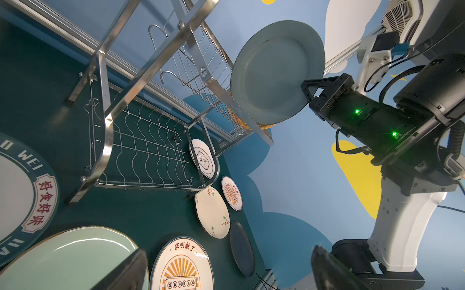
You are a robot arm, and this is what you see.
the whole round grey-green plate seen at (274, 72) in-plane end effector correction	right: 4 inches, up: 3 inches
fingertip approach distance the whole round grey-green plate	14 inches
